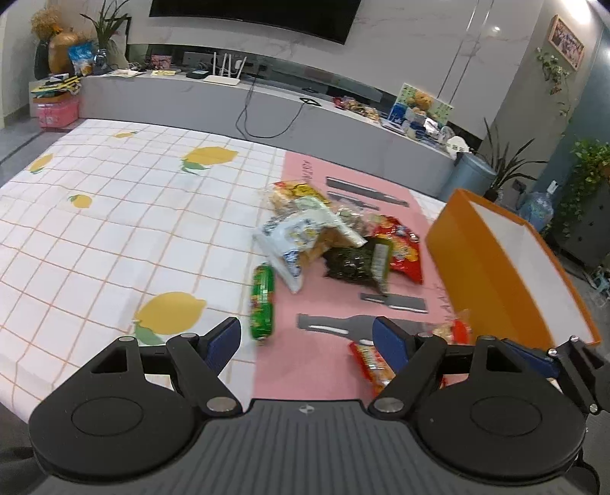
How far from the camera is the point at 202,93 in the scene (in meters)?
1.291

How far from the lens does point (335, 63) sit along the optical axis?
141.0 centimetres

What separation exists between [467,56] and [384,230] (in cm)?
176.7

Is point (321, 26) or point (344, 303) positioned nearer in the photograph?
point (344, 303)

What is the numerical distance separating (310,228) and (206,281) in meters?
0.121

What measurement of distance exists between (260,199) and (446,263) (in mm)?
296

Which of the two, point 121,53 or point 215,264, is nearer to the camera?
point 215,264

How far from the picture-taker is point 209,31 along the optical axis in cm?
123.9

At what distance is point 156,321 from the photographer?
0.232 metres

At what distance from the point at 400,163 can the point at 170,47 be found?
1652mm

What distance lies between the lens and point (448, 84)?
4.686ft

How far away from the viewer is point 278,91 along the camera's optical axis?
1401mm

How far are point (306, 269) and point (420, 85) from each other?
1723mm

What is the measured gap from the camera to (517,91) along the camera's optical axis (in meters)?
1.355

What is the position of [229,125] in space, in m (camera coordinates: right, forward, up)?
(-0.430, 1.425, 0.722)

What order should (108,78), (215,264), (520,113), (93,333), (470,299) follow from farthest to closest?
(520,113) → (108,78) → (470,299) → (215,264) → (93,333)

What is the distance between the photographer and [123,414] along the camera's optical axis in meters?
0.048

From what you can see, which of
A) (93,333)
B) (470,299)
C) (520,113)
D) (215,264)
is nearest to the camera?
(93,333)

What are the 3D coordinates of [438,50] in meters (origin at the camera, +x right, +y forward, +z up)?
(0.808, 1.279, 1.261)

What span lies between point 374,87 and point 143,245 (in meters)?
1.701

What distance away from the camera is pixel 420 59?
4.400ft

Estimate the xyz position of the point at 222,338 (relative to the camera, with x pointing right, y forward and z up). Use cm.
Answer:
(-3.7, 11.7, -3.6)

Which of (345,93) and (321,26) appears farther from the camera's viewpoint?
(345,93)
